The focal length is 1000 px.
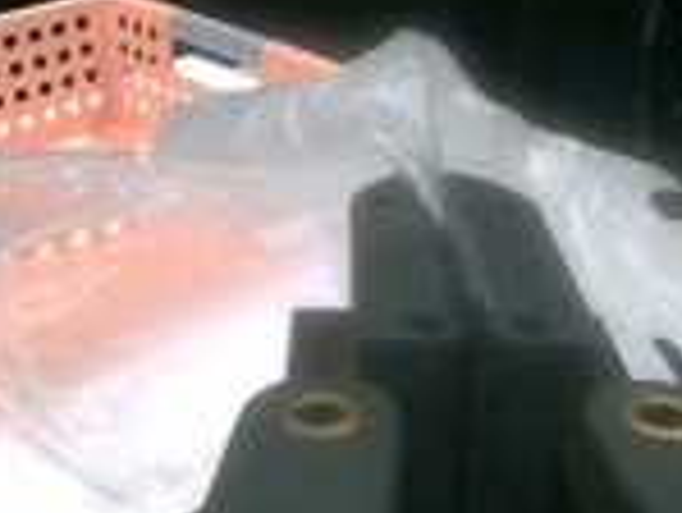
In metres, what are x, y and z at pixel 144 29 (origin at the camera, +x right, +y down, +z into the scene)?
(-0.111, -0.129, 0.562)

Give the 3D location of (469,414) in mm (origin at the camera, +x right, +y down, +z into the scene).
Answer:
(11, 13, 84)

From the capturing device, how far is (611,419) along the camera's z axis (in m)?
0.073

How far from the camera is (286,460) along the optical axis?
0.223 feet

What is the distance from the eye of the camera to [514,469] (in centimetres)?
8.2

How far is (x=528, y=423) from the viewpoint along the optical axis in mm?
81

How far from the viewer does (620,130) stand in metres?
1.787

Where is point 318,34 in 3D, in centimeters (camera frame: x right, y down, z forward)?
(-3.6, -36.7, 163.4)

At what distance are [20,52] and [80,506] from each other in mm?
308

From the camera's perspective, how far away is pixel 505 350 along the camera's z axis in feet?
0.259

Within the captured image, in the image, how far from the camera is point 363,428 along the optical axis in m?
0.072

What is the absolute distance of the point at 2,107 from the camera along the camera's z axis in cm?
55.6

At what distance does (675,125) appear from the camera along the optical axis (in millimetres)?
1942
